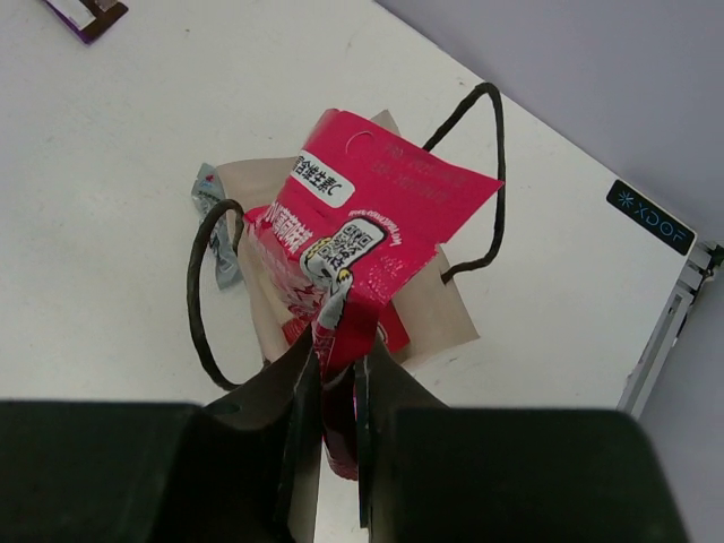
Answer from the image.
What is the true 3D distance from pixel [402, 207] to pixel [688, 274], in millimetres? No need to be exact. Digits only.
550
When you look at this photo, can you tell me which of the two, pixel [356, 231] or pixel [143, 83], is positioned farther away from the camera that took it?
pixel [143, 83]
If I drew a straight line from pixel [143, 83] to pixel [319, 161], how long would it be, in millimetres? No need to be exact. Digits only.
440
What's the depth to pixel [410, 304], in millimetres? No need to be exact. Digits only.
215
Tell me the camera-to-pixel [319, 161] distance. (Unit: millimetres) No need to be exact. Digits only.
110
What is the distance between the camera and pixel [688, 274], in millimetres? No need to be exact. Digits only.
503
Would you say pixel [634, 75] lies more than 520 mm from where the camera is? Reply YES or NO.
NO.
